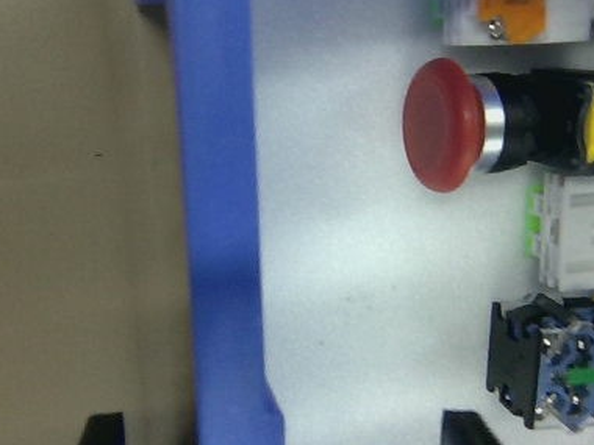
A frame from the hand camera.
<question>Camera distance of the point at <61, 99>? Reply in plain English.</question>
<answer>Seen from the camera, the point at <61, 99> lies at a depth of 227 mm.</answer>
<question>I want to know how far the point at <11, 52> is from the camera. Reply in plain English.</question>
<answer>In this image, the depth of the point at <11, 52> is roughly 220 mm.</answer>
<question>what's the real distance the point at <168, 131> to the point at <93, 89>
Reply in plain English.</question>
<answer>The point at <168, 131> and the point at <93, 89> sit about 28 mm from each other.</answer>
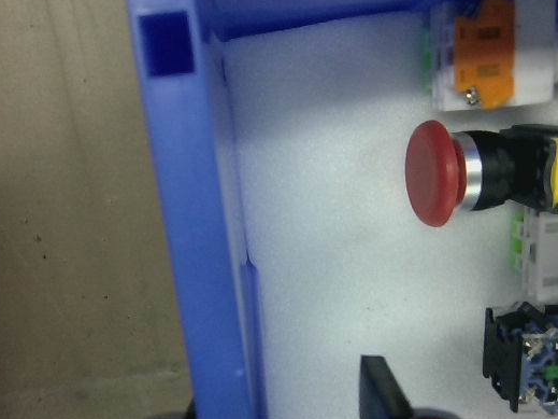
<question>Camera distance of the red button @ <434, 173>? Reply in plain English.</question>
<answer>Seen from the camera, the red button @ <434, 173> lies at a depth of 176 mm.</answer>
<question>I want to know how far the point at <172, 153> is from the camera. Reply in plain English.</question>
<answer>In this image, the depth of the point at <172, 153> is roughly 86 mm.</answer>
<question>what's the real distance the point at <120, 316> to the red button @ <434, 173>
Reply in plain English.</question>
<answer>The point at <120, 316> and the red button @ <434, 173> sit about 155 mm from each other.</answer>
